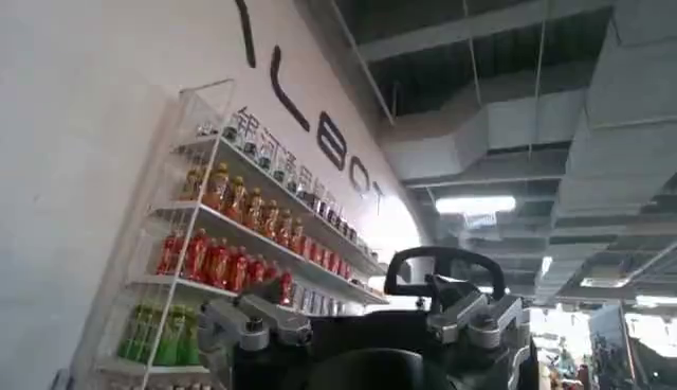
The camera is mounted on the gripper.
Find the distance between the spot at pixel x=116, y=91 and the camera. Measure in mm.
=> Somewhere near 630 mm.
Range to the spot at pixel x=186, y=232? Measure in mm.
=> The camera is 553 mm from the spot at pixel x=186, y=232.
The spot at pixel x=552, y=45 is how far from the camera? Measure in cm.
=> Around 156.2 cm.
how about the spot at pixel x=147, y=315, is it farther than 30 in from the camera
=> no
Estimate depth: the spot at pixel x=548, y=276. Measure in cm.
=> Looks like 268.6 cm.
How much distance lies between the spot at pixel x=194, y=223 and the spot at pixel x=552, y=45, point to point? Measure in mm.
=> My estimate is 1703 mm.
